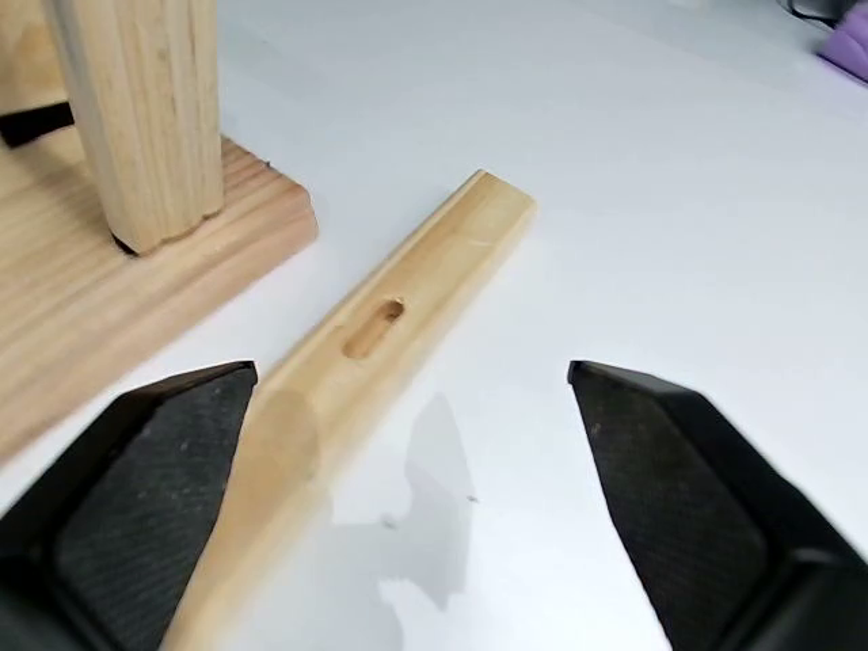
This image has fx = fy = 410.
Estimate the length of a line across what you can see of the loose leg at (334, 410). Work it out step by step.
Actual size ~ 4.1 cm
Edge pixels: (275, 367), (369, 436)
Size in pixels = sqrt((369 - 275)**2 + (436 - 367)**2) = 117 px
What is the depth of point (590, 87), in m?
0.31
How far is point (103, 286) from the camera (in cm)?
15.1
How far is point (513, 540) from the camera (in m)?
0.14
